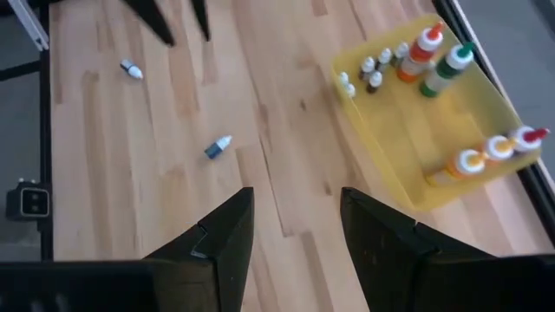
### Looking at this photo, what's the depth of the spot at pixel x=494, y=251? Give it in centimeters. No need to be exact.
About 39 cm from the camera.

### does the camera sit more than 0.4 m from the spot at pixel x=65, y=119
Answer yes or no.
yes

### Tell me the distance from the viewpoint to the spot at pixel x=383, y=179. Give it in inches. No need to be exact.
Its depth is about 17 in.

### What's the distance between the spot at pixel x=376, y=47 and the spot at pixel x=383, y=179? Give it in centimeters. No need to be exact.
Straight line: 21 cm.

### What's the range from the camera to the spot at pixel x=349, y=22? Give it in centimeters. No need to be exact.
The spot at pixel x=349, y=22 sits about 51 cm away.

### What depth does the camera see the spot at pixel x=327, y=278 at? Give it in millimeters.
Roughly 401 mm.

